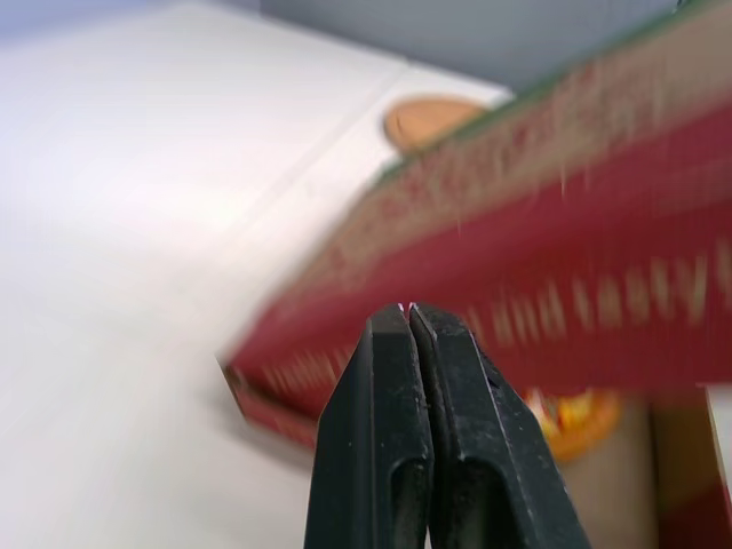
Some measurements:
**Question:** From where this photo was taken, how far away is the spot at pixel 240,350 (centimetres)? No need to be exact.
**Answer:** Maybe 23 centimetres.

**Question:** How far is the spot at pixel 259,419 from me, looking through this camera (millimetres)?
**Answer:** That's 247 millimetres.

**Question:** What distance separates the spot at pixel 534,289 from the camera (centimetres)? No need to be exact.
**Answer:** 13 centimetres or so.

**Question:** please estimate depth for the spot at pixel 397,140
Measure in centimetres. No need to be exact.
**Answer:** Its depth is about 52 centimetres.

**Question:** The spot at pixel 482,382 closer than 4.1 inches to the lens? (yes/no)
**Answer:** yes

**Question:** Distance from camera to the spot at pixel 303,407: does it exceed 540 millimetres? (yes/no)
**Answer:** no

